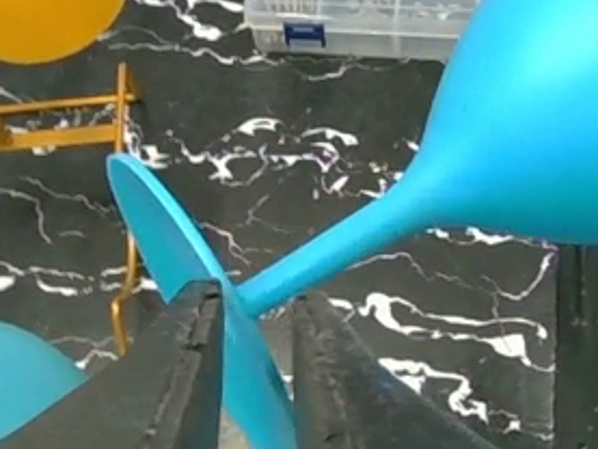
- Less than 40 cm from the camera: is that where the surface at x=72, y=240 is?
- No.
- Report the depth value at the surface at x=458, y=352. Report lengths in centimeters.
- 53.7 cm.
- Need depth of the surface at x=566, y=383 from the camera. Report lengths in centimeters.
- 53.0 cm.
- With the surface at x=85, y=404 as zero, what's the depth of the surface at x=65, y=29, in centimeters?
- 32.7 cm.
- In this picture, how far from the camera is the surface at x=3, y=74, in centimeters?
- 65.2 cm.
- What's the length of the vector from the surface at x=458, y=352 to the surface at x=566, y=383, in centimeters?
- 6.2 cm.
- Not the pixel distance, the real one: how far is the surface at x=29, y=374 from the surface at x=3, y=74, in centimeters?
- 41.7 cm.
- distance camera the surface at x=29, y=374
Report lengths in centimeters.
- 28.5 cm.
